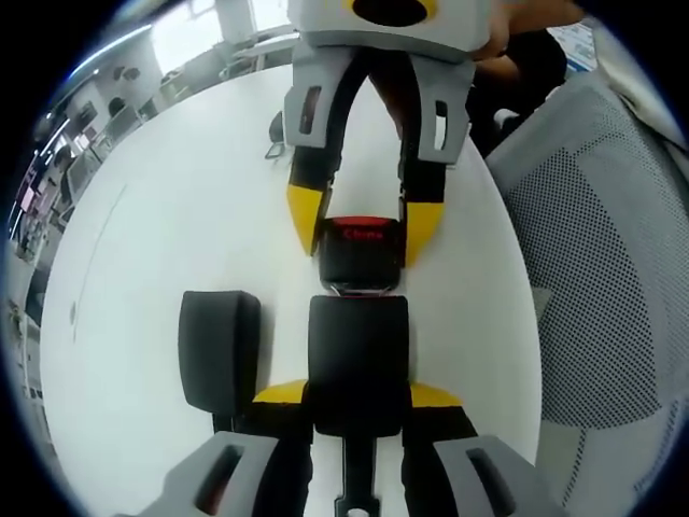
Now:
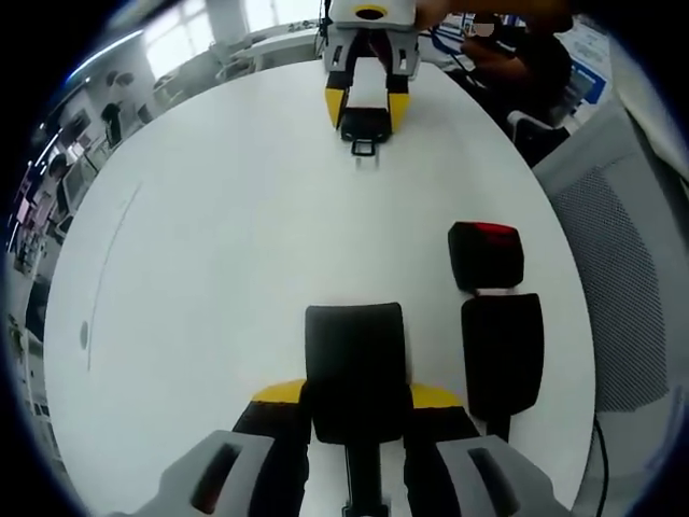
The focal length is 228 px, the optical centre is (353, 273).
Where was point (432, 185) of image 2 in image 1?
[350, 172]
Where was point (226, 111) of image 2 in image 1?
[202, 113]
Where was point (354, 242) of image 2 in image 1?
[256, 229]
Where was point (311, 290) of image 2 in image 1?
[213, 270]
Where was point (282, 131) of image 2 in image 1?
[235, 131]
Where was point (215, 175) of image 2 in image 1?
[176, 172]
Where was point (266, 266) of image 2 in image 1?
[189, 250]
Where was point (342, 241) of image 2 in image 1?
[247, 228]
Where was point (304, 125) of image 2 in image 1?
[254, 124]
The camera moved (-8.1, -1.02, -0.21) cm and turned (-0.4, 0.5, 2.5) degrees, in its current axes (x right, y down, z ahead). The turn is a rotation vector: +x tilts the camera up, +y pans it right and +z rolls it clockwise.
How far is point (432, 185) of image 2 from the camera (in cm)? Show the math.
Same point in image 1: (350, 172)
Lens distortion: too large to triangulate
Estimated depth ~ 19.1 cm
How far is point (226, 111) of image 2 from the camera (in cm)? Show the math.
Same point in image 1: (202, 113)
Lens distortion: too large to triangulate
Estimated depth ~ 28.2 cm
